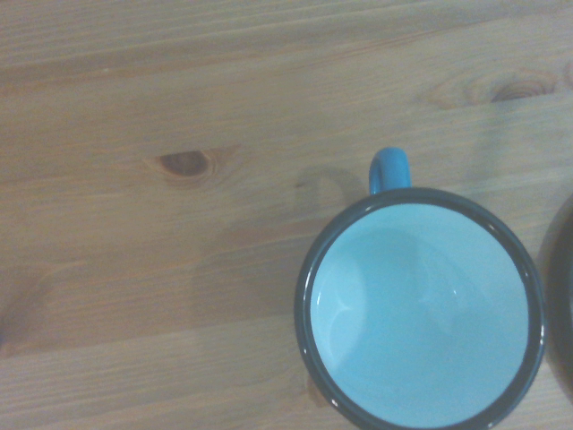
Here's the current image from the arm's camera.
does the camera sit more than 7 in from the point at (124, 213)
Yes or no?

Yes.

Identify the one closer to the camera: the mug located at (421, 309) or the handle located at (391, 171).

The handle, by the look of it.

What's the distance from my viewpoint to the point at (182, 262)? Answer in inches.

Somewhere near 11.1 in.

Camera-to-point at (564, 157) range? Answer in inches.

Roughly 11.3 in.

